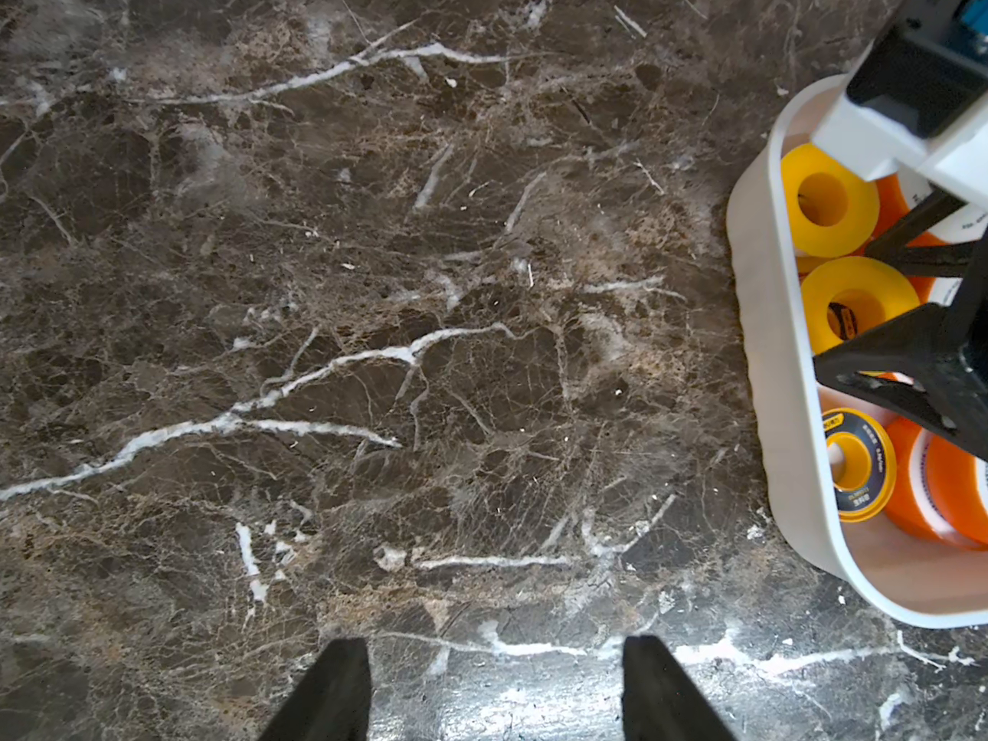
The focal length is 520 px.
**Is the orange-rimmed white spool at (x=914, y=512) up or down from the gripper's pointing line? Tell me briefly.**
The gripper should go down.

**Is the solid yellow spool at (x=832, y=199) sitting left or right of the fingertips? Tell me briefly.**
I'm going with right.

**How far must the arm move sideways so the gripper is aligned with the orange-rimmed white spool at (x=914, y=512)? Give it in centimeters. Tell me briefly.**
Close to 22.4 centimeters to the right.

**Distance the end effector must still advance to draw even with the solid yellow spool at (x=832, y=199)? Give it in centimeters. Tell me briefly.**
That'd be 22.4 centimeters.

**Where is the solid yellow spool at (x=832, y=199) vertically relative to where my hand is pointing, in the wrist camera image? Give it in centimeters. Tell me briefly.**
The solid yellow spool at (x=832, y=199) is 3.9 centimeters up.

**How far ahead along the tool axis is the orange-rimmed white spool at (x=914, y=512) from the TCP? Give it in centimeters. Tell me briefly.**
Around 14.8 centimeters forward.

